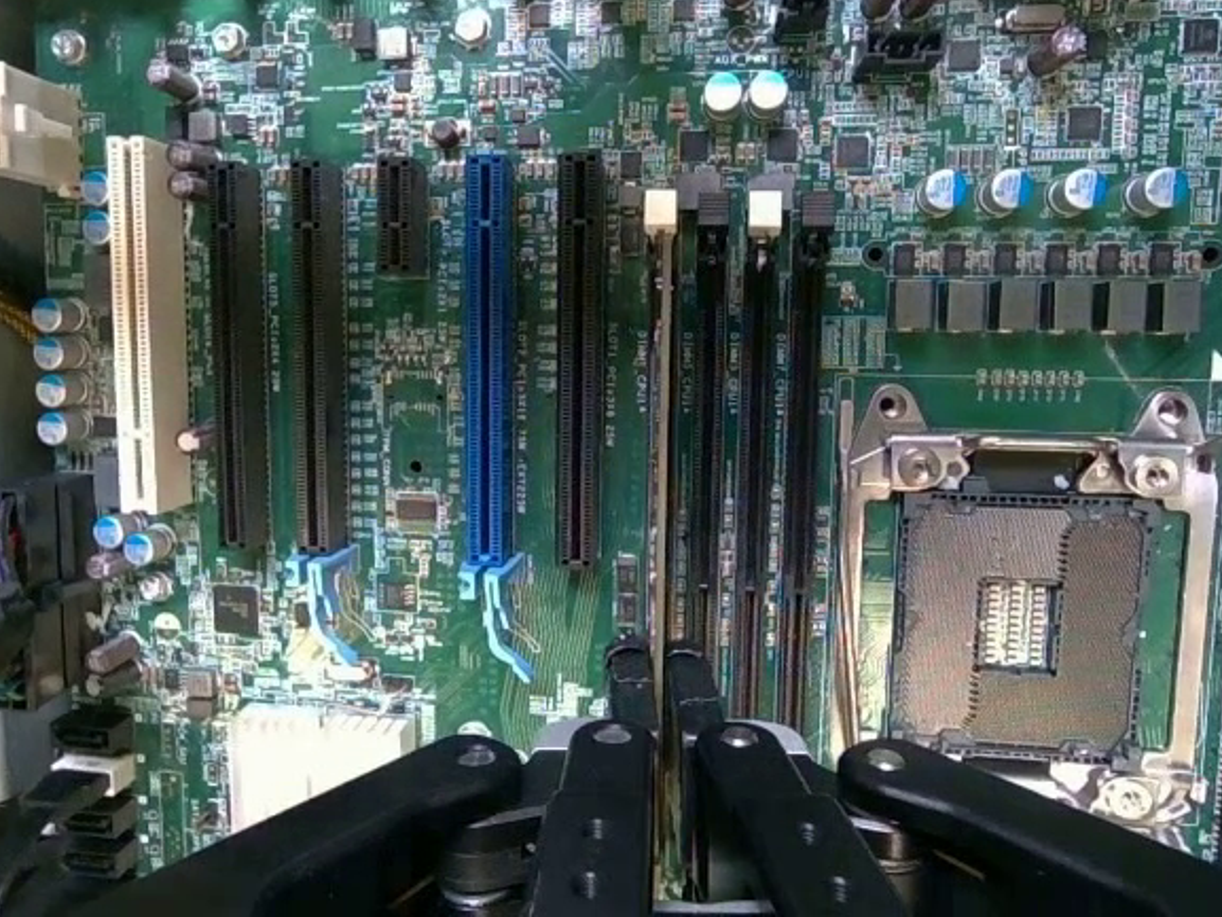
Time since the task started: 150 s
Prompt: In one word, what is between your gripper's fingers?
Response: RAM

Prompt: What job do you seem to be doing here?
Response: I seem to be inserting or removing a memory module on a motherboard.

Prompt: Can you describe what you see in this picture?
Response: A black two-fingered gripper is over a green computer motherboard with several expansion slots, memory slots and an empty processor socket.

Prompt: Could you tell me how far apart the empty processor socket at x=1015, y=610 and the ram at x=663, y=433 really are? (in m) Roughly is fine. Digits only.
Response: 0.09

Prompt: Is the empty processor socket at x=1015, y=610's width under 0.09 m?
Response: Yes.

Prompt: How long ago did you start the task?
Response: 150 seconds ago

